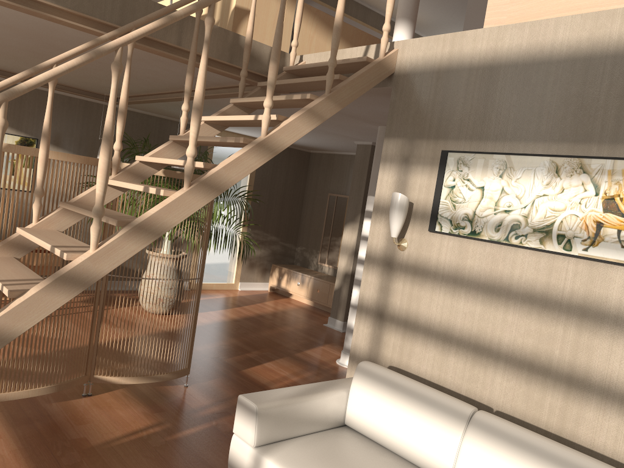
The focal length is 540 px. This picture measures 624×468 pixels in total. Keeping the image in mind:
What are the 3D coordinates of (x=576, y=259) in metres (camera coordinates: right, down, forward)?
(1.28, 0.13, 2.61)

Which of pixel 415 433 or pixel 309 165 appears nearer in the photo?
pixel 415 433

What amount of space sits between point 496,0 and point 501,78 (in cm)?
61

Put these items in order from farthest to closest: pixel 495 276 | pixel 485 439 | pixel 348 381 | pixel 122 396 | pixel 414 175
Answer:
pixel 122 396
pixel 414 175
pixel 348 381
pixel 495 276
pixel 485 439

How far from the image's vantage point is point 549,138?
2754mm

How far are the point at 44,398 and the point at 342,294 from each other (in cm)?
394

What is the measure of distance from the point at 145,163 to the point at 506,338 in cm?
241

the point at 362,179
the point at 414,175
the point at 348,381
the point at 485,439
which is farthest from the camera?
the point at 362,179

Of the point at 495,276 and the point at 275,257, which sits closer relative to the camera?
the point at 495,276

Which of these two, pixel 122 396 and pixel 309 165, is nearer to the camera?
pixel 122 396

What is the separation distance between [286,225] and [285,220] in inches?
3.9

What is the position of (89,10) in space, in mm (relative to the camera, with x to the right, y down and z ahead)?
(-1338, -1349, 3254)

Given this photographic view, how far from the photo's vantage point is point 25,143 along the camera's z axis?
6.25 metres

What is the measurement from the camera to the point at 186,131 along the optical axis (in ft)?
12.0

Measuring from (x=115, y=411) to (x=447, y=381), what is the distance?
2.17 m

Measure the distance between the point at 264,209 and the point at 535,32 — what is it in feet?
20.3

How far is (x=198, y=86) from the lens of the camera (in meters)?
2.65

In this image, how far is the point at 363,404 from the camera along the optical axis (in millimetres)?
2895

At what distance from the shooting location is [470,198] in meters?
3.05

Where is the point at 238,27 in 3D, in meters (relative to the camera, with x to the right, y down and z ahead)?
(-0.69, -1.94, 5.09)

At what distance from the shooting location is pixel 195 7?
2574 millimetres

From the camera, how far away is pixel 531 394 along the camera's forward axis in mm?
2729

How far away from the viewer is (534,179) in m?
2.78
